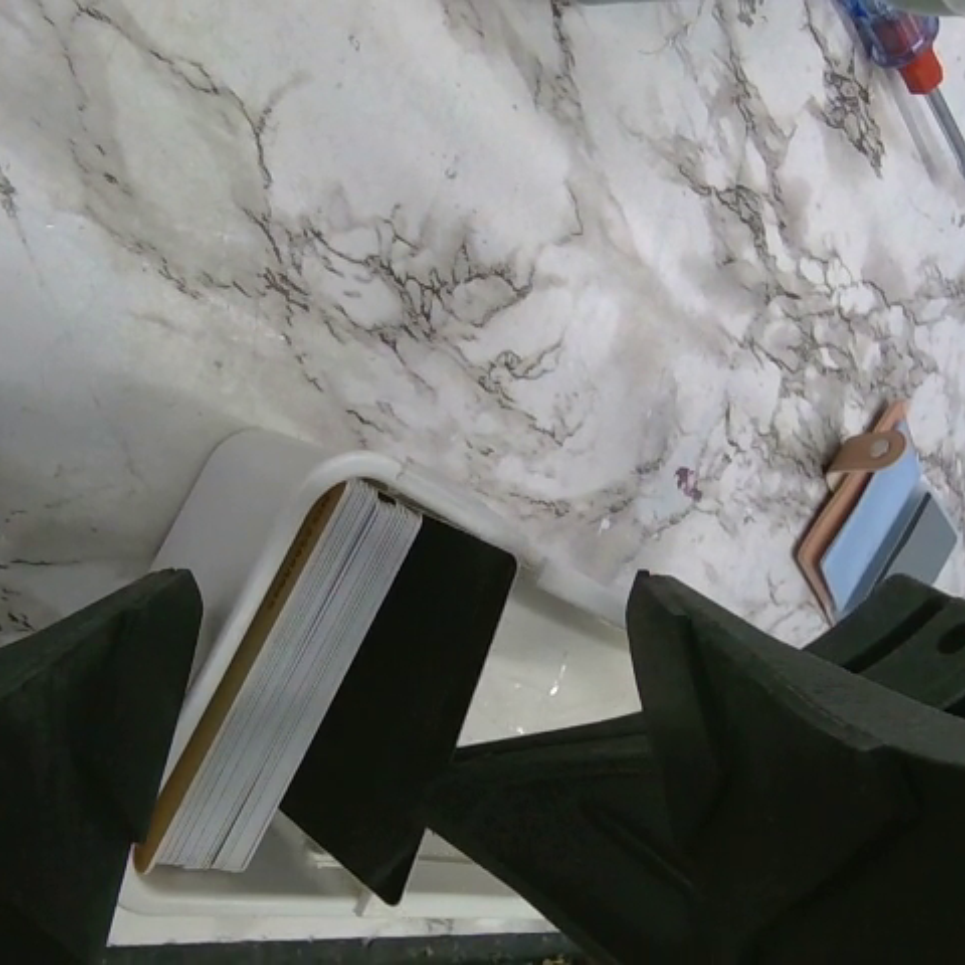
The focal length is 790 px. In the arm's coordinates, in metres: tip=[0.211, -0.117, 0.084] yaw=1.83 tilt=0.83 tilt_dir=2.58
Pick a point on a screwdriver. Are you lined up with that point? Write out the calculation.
Screwdriver: pixel (897, 39)
Where the gripper would land if lowered straight down: (369, 567)
Error right in the picture ≈ 0.274 m
Error up in the picture ≈ 0.130 m
Picture right, in the arm's axes = (cos(yaw), sin(yaw)) = (cos(1.83), sin(1.83)) = (-0.256, 0.967)
Picture up, in the arm's axes = (-sin(yaw), cos(yaw)) = (-0.967, -0.256)
Move = error right × picture right + error up × picture up = 0.274 × (-0.256, 0.967) + 0.130 × (-0.967, -0.256) = (-0.196, 0.232) m
Target = tip + move = (0.211, -0.117) + (-0.196, 0.232) = (0.015, 0.115) m
Length of the move = √((-0.196)² + 0.232²) = 0.304 m
Lined up (within 0.02 m)? 0.304 ≥ 0.02, so no
